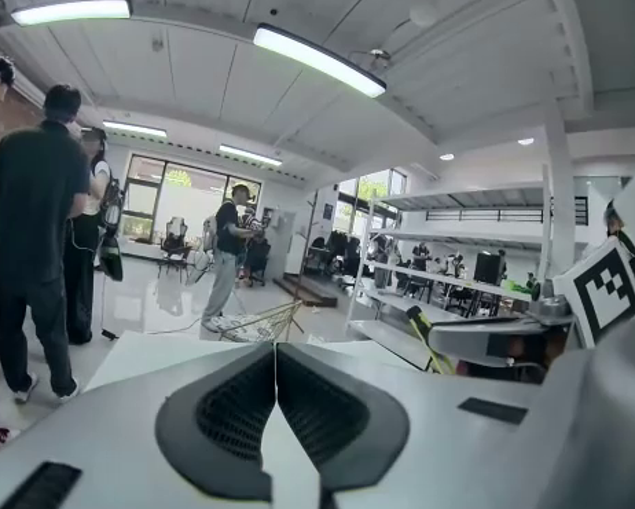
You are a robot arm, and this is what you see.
Question: Can you tell how far point [193, 118] is from the camera?
[A] 1142 cm
[B] 263 cm
[C] 548 cm
Answer: B

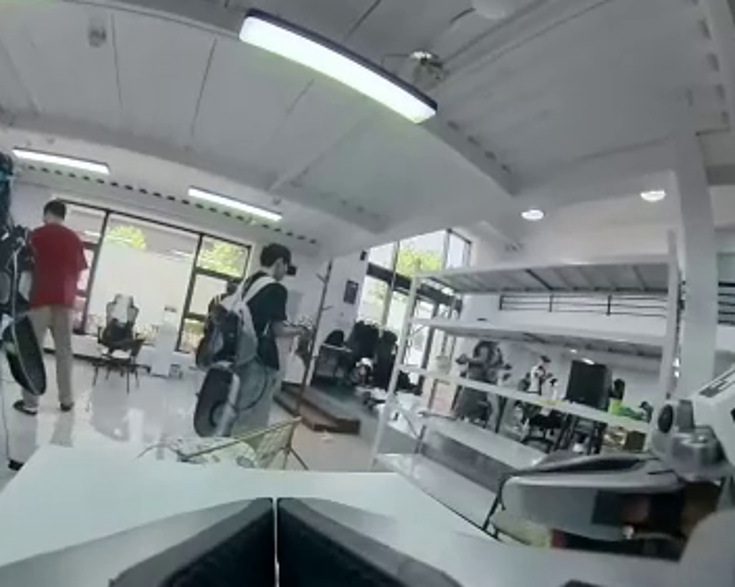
Question: Can you tell how far point [100, 96] is from the camera?
[A] 211 cm
[B] 428 cm
[C] 608 cm
[D] 301 cm
Answer: A

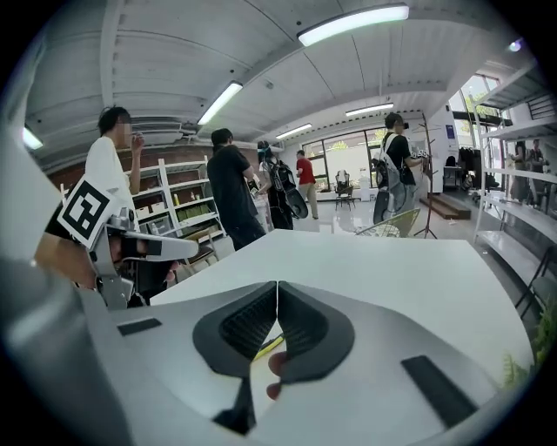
Question: Can you tell how far point [258, 115] is from the camera?
[A] 77 cm
[B] 151 cm
[C] 295 cm
Answer: C

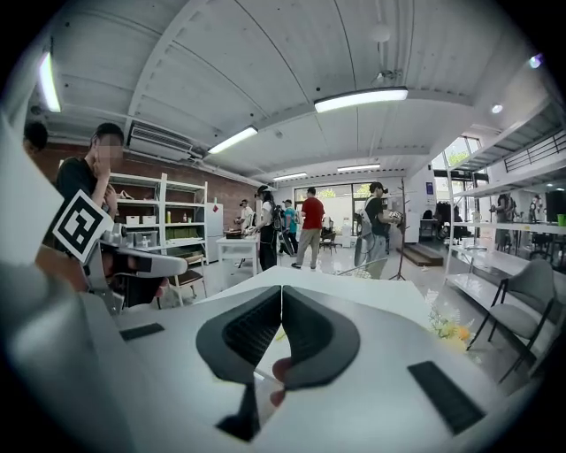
Question: Can you tell how far point [372, 120] is from the camera?
[A] 190 cm
[B] 308 cm
Answer: A

